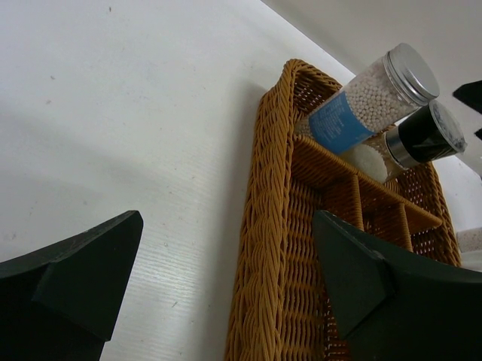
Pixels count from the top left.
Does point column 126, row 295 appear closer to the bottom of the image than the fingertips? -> yes
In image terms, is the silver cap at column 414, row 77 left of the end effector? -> no
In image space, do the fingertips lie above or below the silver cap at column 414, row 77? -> below
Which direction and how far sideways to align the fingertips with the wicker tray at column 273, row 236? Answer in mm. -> right by 33 millimeters
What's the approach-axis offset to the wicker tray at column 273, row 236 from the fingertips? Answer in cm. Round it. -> ~3 centimeters
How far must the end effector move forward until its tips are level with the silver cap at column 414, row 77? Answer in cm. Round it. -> ~14 centimeters
